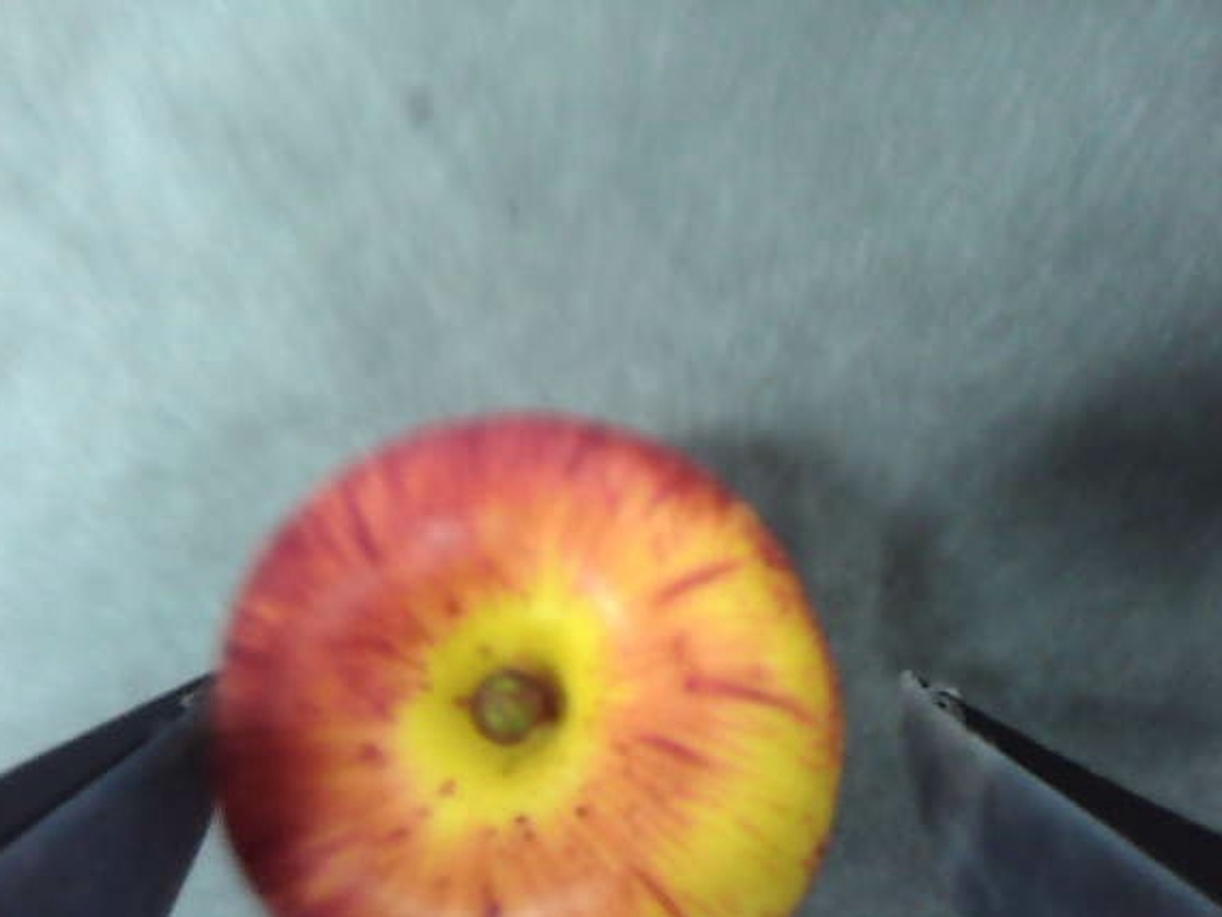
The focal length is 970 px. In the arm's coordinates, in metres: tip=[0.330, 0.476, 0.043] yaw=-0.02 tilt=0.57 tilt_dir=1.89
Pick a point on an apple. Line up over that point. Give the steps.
Apple: at (527, 722)
Where the gripper would land: (587, 699)
Error right in the image ≈ 0.002 m
Error up in the image ≈ -0.001 m
Image right, in the arm's axes = (cos(yaw), sin(yaw)) = (cos(-0.02), sin(-0.02)) = (1.000, -0.020)
Image up, in the arm's axes = (-sin(yaw), cos(yaw)) = (0.020, 1.000)
Move = error right × image right + error up × image up = 0.002 × (1.000, -0.020) + (-0.001) × (0.020, 1.000) = (0.002, -0.001) m
New position = tip + move = (0.330, 0.476) + (0.002, -0.001) = (0.332, 0.475) m
Length of the move = √(0.002² + (-0.001)²) = 0.002 m
Lined up already (within 0.02 m)? 0.002 < 0.02, so yes
